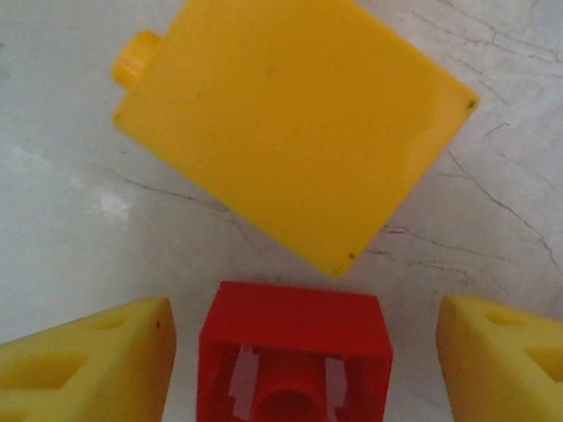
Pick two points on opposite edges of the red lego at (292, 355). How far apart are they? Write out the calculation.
True span ≈ 3.1 cm
Opposite edges: (199, 355), (391, 355)
Span in the image = 391 − 199 = 192 px
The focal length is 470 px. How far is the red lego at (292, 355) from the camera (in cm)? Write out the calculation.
Distance from the camera = focal length × true span / span in the image = 470 × 3.1 / 192 = 7.6 cm
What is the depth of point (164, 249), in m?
0.10
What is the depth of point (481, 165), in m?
0.09
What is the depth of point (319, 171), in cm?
6.2
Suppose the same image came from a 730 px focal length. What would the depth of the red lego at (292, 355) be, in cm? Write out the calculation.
Distance from the camera = focal length × true span / span in the image = 730 × 3.1 / 192 = 11.8 cm
